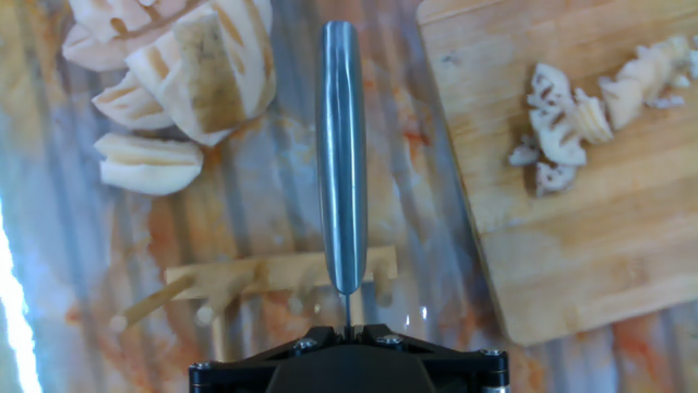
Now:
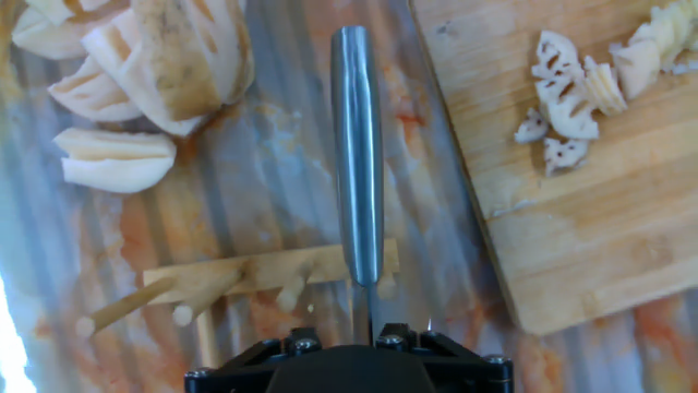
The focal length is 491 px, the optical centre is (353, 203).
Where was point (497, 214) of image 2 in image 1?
[490, 230]
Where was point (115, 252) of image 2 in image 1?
[142, 248]
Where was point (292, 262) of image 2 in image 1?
[301, 265]
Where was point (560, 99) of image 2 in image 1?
[551, 128]
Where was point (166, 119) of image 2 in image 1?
[196, 131]
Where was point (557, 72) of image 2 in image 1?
[550, 102]
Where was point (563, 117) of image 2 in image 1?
[553, 144]
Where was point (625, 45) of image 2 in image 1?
[613, 79]
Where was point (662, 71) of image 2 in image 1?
[646, 105]
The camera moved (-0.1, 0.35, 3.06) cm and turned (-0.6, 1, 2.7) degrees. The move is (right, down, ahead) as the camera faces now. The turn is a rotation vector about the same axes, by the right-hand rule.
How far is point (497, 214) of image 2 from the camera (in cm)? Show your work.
In image 1: (490, 230)
Lens distortion: small
Without the rotation = (490, 230) rotated by (0.6, -1, -2.7) degrees = (482, 218)
Parallax in x = 482 - 497 = -15 px
Pixels from centre = 482 - 353 = 129 px
Depth = (focal length * move right - pixels from centre * move ahead) / parallax = (491 * (-0.1) - 129 * 3.06) / (-15) = (-49.1 - 394.74) / (-15) = -443.84 / (-15) = 29.6 cm
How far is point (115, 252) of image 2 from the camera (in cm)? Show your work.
In image 1: (142, 248)
Lens distortion: small
Without the rotation = (142, 248) rotated by (0.6, -1, -2.7) degrees = (134, 253)
Parallax in x = 134 - 115 = 19 px
Pixels from centre = 134 - 353 = -219 px
Depth = (focal length * move right - pixels from centre * move ahead) / parallax = (491 * (-0.1) - (-219) * 3.06) / 19 = (-49.1 - (-670.14)) / 19 = 621.04 / 19 = 32.7 cm
